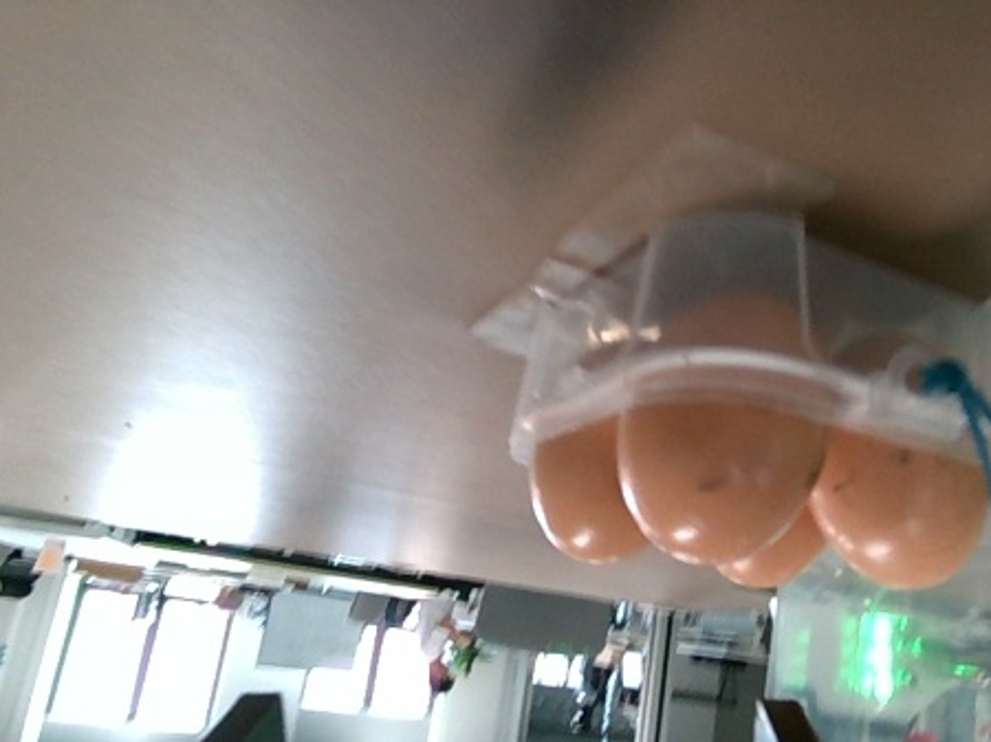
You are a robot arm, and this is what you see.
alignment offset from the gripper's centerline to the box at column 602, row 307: Right 0.6 inches, up 3.1 inches.
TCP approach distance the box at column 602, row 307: 1.4 inches.
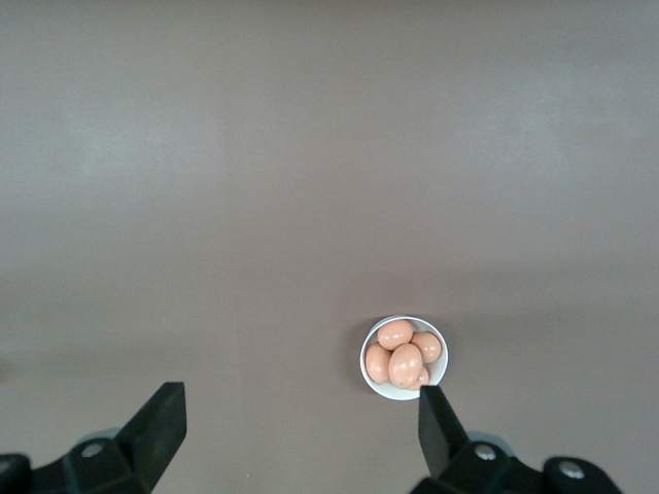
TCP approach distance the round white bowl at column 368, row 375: 14.2 inches.
